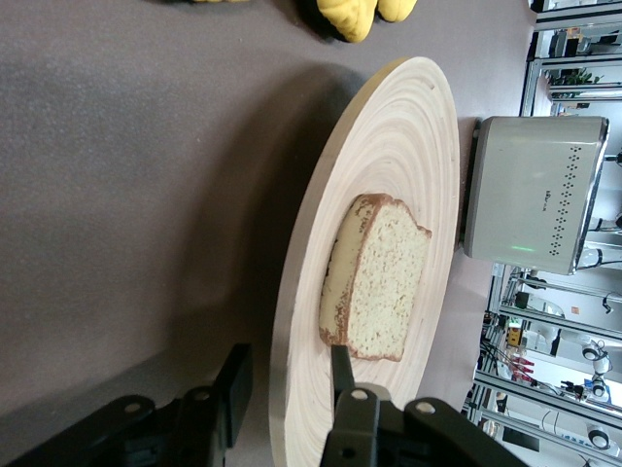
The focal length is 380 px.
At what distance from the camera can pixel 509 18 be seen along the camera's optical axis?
2.419ft

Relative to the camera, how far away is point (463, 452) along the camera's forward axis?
90 mm

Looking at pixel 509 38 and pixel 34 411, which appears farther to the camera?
pixel 509 38

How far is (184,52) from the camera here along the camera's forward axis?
5.34 inches

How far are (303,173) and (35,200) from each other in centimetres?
13.4

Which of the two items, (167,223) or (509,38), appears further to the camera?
(509,38)

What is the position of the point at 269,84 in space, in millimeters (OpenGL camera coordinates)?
(-21, 72, -177)

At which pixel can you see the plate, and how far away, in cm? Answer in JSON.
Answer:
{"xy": [389, 146], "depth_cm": 25.1}

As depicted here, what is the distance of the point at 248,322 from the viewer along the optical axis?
19.4 cm

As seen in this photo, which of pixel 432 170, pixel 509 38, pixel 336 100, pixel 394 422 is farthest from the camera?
pixel 509 38

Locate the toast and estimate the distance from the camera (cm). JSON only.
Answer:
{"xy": [383, 283], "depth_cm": 25.3}

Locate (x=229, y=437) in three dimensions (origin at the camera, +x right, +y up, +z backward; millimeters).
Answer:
(-28, -66, -124)

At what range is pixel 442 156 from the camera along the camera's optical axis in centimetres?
32.6

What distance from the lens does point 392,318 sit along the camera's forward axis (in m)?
0.28

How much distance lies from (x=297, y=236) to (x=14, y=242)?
0.09m

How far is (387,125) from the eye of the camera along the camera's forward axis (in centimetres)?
22.9

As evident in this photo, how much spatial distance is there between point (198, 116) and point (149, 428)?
0.11 m

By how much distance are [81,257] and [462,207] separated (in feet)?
2.05

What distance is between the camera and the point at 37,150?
102 millimetres
